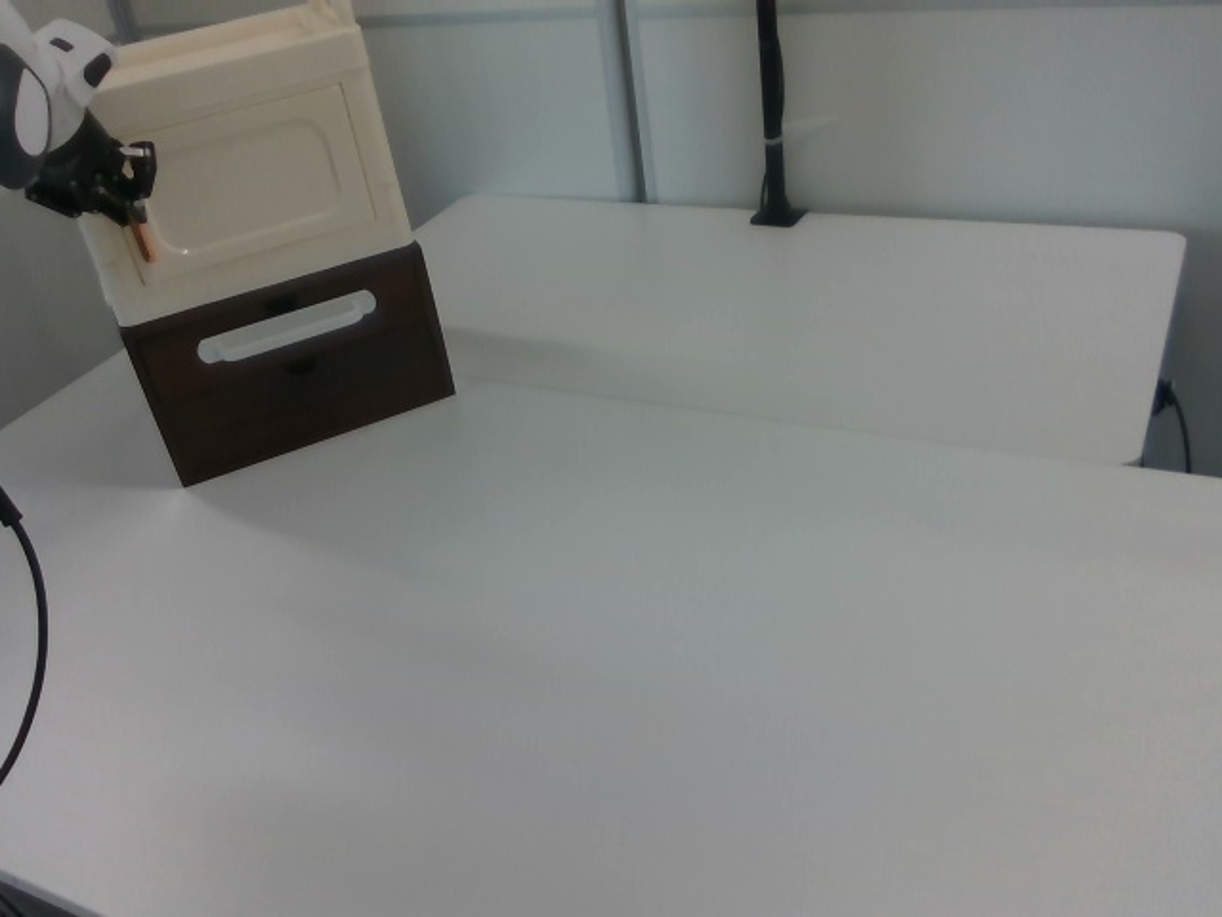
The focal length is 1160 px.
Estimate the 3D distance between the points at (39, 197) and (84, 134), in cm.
11.8
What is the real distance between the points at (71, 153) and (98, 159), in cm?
3.2
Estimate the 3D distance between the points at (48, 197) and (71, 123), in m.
0.140
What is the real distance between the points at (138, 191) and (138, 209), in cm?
3.9
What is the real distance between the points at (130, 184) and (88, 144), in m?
0.107
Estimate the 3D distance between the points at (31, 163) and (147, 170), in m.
0.217
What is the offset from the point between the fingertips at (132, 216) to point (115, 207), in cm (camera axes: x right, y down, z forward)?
-1.0, -0.6, -2.0
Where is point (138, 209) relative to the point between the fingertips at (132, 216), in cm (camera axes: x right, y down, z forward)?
1.5, -0.4, -2.1
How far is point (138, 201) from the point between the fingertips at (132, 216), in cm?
3.9
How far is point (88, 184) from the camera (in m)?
1.143
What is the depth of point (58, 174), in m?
1.081
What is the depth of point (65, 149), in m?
1.055
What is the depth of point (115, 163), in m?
1.124
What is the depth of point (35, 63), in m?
0.978
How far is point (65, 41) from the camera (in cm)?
104.0
